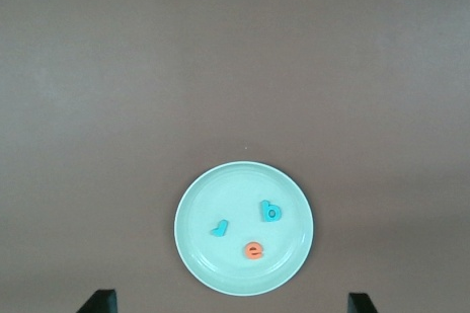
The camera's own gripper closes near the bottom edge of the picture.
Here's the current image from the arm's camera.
**Question:** Would you say the blue plate at (244, 220) is less than 20 cm from the gripper's fingertips? True or false?
**Answer:** false

